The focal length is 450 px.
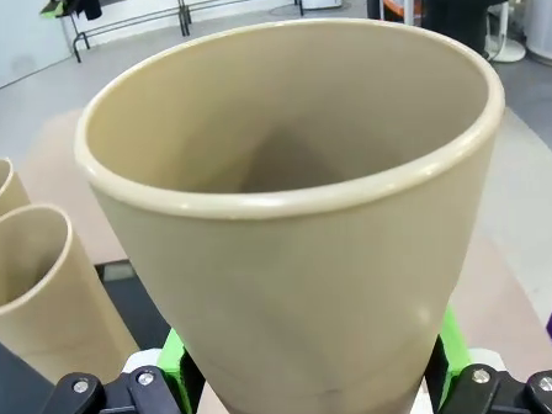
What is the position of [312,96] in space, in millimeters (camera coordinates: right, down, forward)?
(10, -30, 118)

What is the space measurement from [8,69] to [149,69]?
171.25 inches

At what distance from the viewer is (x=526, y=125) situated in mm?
1933

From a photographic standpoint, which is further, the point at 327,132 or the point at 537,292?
the point at 537,292

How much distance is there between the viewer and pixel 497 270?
0.35 m

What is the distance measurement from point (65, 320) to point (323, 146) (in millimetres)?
180

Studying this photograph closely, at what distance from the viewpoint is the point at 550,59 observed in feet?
7.75

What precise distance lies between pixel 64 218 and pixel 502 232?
1554 mm

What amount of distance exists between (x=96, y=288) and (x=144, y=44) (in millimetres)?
3651

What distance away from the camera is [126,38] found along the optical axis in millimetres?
3672

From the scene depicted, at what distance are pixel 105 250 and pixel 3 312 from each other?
259mm

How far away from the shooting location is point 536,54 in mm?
2434

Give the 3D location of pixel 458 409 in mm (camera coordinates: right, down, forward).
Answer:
(38, 43, 82)

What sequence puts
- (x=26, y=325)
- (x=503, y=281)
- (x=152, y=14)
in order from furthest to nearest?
(x=152, y=14) → (x=503, y=281) → (x=26, y=325)

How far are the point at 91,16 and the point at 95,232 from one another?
355.5cm

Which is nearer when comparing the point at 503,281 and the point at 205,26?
the point at 503,281

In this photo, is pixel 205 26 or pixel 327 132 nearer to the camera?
pixel 327 132

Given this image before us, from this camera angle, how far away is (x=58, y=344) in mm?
224

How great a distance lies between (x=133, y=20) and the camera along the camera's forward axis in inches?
138.23

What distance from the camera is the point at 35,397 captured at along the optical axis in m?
0.32

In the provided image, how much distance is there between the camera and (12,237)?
10.23 inches

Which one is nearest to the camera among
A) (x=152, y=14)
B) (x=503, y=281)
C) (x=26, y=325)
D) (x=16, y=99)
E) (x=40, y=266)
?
(x=26, y=325)

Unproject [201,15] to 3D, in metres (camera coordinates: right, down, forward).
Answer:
(-0.665, -1.637, 3.584)
